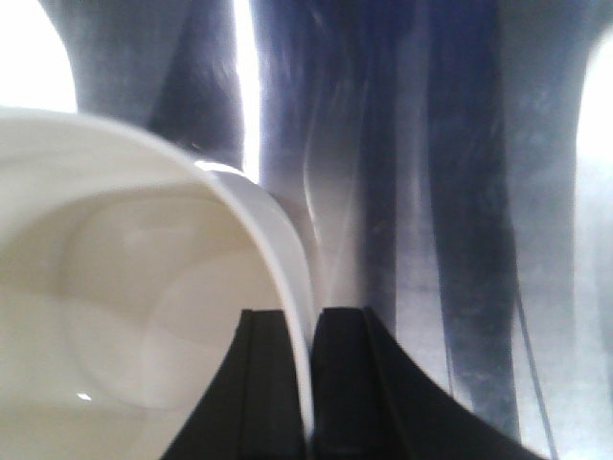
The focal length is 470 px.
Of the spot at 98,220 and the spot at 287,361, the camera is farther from the spot at 98,220.
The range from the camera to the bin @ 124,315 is 17.8 cm.
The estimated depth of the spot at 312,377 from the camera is 8.5 cm.
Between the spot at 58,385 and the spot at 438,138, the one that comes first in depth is the spot at 58,385.
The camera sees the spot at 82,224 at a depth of 16.6 cm.
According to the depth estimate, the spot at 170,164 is 17.3 cm from the camera.
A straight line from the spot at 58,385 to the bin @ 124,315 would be 3.4 cm long.
